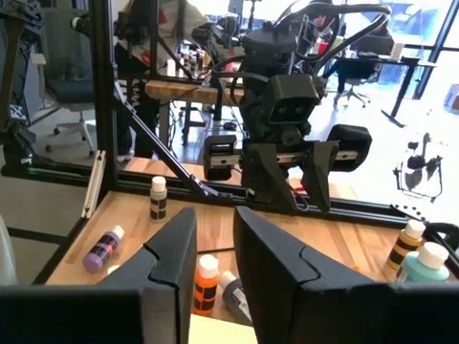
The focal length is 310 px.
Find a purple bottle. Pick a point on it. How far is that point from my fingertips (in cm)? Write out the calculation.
Where the fingertips would meet: pixel (222, 222), depth ≈ 10.9 cm
Purple bottle: pixel (94, 261), depth ≈ 51.6 cm
Forward = object depth - fingertip depth = 51.6 - 10.9 = 40.7 cm
Right of the fingertips ≈ -17.2 cm
Down from the fingertips ≈ 13.5 cm
Straight-line distance = √(forward² + right² + down²) = √(40.7² + (-17.2)² + 13.5²) = 46.2 cm
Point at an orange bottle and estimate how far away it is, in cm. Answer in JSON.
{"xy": [207, 273], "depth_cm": 43.5}
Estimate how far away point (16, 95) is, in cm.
70.5
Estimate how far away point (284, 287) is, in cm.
6.7
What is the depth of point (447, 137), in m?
3.559
